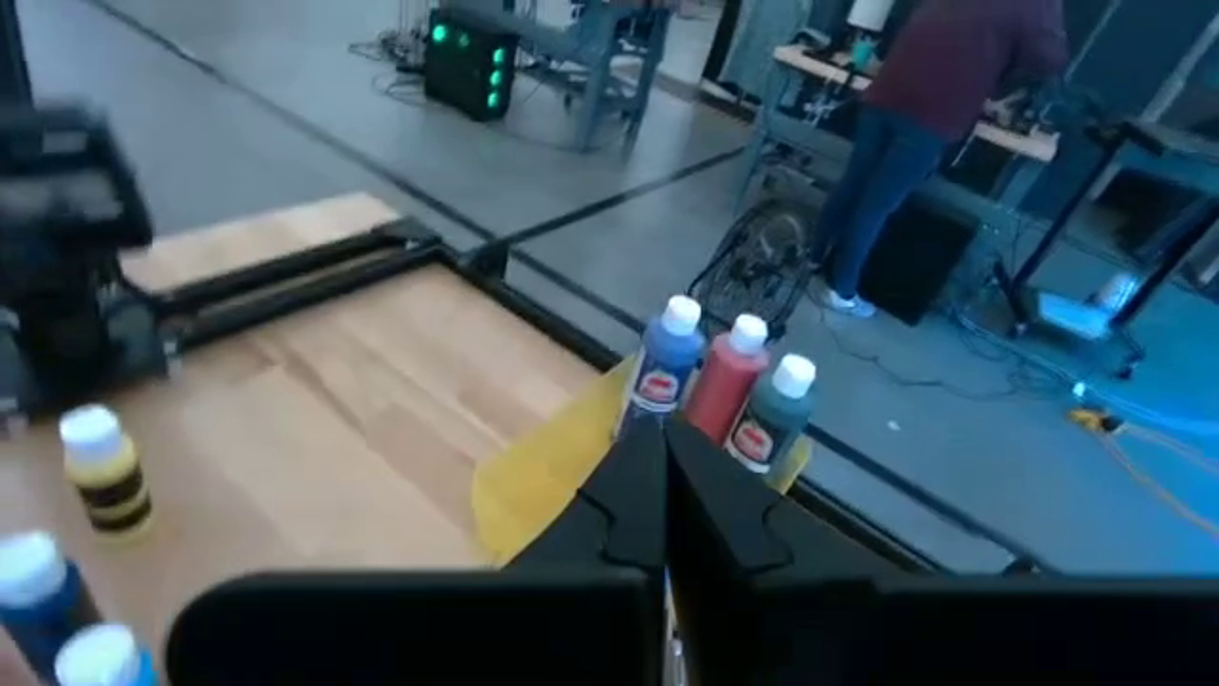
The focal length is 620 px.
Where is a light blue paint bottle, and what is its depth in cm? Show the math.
Location: (671, 351)
Endpoints: (637, 361), (689, 379)
Size in the image = √((689 − 637)² + (379 − 361)²) = 55 px
Physical size ≈ 4.6 cm
Depth = focal length × physical size / size in the image = 620 × 4.6 / 55 = 51.9 cm
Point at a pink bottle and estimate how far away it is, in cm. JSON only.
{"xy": [738, 359], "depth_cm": 50.3}
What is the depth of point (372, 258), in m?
0.72
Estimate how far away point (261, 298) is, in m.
0.61
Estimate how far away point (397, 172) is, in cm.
277.9
